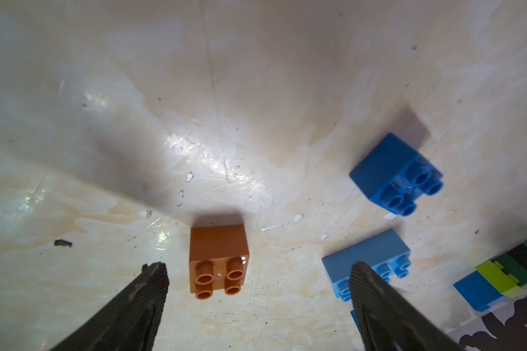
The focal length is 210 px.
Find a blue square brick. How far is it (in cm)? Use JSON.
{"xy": [394, 175], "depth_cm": 10.2}
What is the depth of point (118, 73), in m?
0.070
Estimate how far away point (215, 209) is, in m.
0.115
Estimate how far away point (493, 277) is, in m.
0.265
